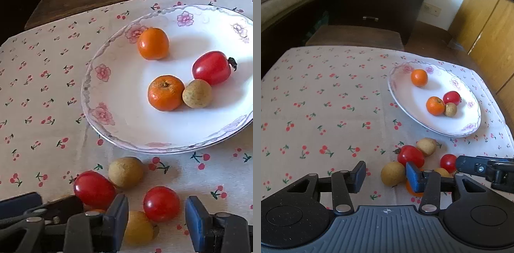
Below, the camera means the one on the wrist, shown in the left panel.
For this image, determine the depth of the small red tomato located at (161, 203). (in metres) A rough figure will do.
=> 0.19 metres
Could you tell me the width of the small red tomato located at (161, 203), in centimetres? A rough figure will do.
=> 3 centimetres
